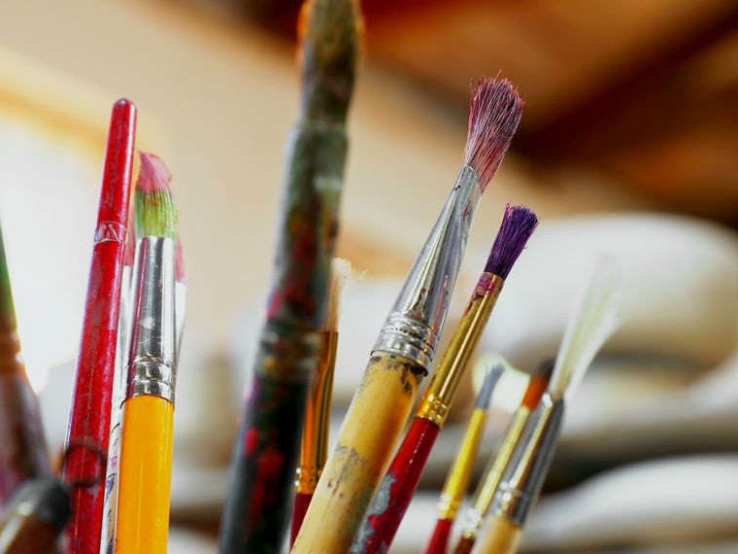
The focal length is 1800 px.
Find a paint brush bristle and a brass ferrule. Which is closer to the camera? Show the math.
Paint brush bristle: pixel (587, 328), depth ≈ 40.1 cm
Brass ferrule: pixel (432, 279), depth ≈ 35.1 cm
Comparison: 35.1 < 40.1
Closer to the camera: brass ferrule
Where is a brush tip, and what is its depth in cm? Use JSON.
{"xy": [491, 126], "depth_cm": 36.5}
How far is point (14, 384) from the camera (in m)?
0.313
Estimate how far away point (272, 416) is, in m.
0.323
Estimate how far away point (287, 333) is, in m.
0.327
